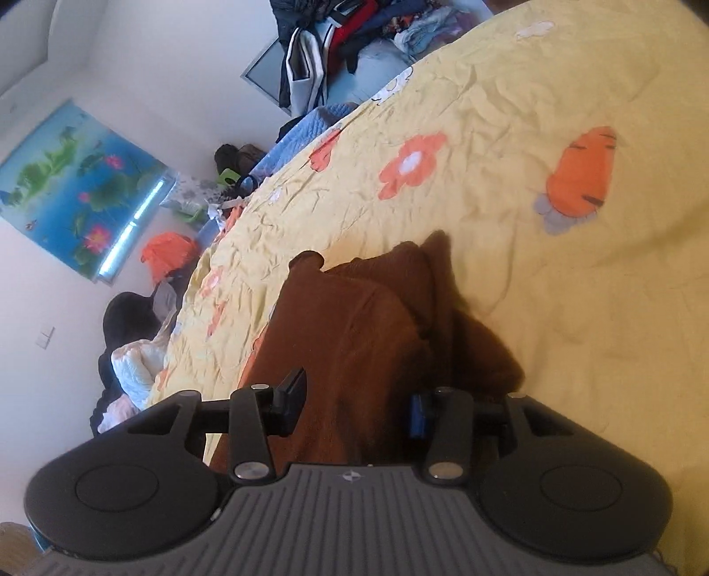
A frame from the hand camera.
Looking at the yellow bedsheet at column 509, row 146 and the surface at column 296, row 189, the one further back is the surface at column 296, row 189.
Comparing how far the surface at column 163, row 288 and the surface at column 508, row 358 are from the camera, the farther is the surface at column 163, row 288.
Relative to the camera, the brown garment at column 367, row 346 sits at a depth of 15 cm.
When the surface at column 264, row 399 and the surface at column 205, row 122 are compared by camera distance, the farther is the surface at column 205, row 122.
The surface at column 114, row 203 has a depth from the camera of 194 cm.
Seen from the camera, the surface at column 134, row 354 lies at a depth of 79 cm.
